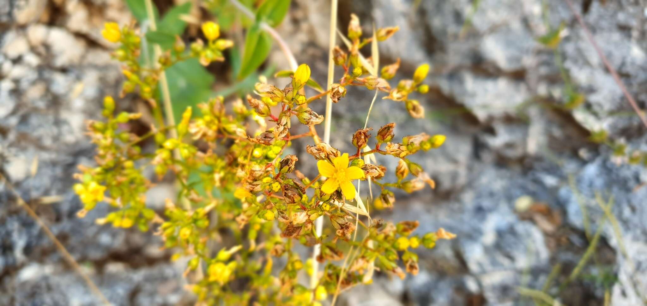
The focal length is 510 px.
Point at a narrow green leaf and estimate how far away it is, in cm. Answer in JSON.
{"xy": [254, 50], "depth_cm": 27.8}
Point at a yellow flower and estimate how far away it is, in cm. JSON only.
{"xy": [340, 175], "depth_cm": 18.0}
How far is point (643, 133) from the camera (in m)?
0.285
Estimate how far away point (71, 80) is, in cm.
30.5
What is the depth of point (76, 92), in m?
0.306
